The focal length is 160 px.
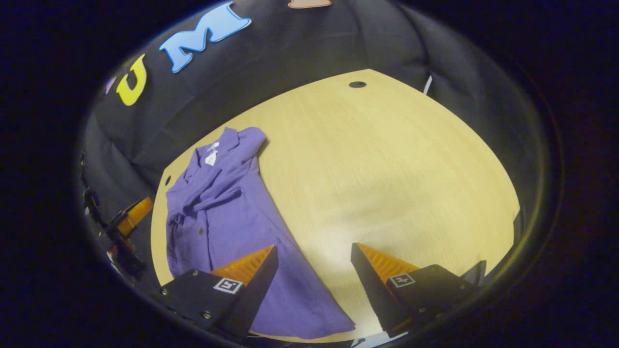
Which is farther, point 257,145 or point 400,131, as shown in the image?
point 257,145

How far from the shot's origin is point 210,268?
0.678ft

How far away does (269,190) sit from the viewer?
0.928 feet

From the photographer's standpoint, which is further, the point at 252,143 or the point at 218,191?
the point at 252,143

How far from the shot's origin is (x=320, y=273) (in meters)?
0.176

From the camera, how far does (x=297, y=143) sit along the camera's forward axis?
1.082ft

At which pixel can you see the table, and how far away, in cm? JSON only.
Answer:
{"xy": [387, 169], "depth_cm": 22.9}

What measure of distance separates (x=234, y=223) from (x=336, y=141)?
0.269 m

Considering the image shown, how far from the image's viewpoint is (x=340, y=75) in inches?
19.88

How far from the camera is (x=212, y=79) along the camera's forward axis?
1.281 feet

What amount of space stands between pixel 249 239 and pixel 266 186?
0.385 feet

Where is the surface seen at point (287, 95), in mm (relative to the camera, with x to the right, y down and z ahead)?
(-87, -353, 510)

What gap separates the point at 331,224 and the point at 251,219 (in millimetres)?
142

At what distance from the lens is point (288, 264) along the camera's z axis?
0.190 meters

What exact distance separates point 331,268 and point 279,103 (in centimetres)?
56.1

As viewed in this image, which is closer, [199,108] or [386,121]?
[386,121]

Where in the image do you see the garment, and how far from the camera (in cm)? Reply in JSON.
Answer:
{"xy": [217, 212], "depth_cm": 28.6}

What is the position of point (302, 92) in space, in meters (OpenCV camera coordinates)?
(-0.030, -0.356, 0.491)

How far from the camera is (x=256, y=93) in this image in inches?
20.11
